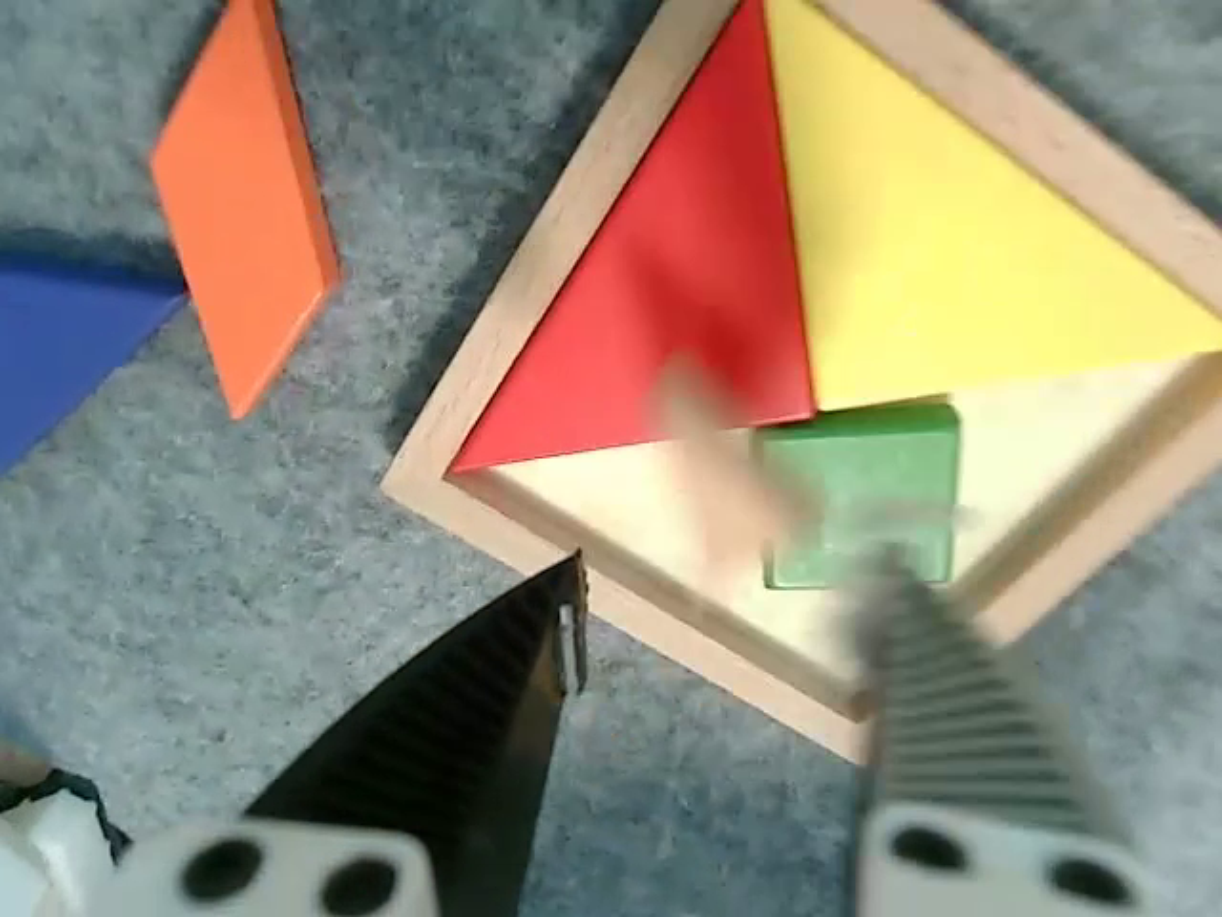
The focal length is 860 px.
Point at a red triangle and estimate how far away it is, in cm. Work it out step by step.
Position in the image: (690, 272)
Endpoints: (599, 230), (806, 360)
Size in the image = √((806 − 599)² + (360 − 230)²) = 244 px
Physical size ≈ 4.3 cm
Distance from the camera = focal length × physical size ÷ size in the image = 860 × 4.3 ÷ 244 = 15.2 cm
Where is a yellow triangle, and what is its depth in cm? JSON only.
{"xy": [951, 276], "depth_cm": 14.5}
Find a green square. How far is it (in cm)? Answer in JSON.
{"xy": [881, 467], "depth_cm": 16.0}
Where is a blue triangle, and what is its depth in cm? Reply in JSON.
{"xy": [73, 323], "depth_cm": 16.1}
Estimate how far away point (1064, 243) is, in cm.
14.1
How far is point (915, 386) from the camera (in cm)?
15.4
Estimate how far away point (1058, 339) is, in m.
0.148
